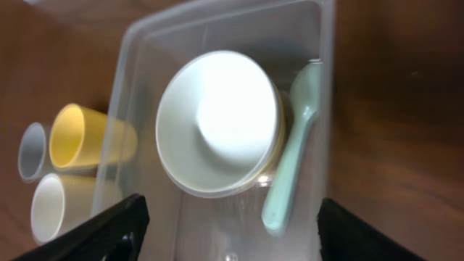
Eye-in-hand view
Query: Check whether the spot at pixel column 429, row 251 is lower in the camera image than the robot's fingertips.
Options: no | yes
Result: yes
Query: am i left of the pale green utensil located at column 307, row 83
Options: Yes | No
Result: Yes
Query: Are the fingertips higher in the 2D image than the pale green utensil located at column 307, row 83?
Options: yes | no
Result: no
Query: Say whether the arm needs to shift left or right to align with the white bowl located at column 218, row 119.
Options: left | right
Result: left
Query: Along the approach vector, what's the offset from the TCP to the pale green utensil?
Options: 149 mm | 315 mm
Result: 149 mm
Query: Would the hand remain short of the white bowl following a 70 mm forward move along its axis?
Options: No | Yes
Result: Yes
